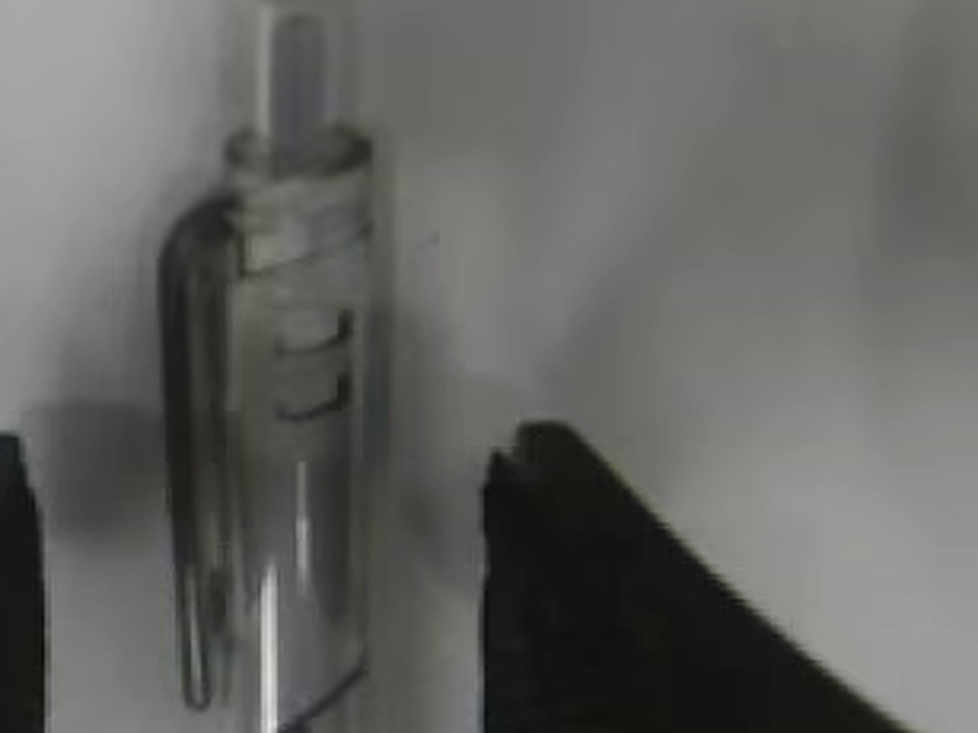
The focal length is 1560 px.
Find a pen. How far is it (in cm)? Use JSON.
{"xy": [272, 352], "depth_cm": 11.2}
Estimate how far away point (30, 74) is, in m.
0.116
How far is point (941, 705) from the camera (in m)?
0.126
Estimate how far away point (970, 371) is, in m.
0.118
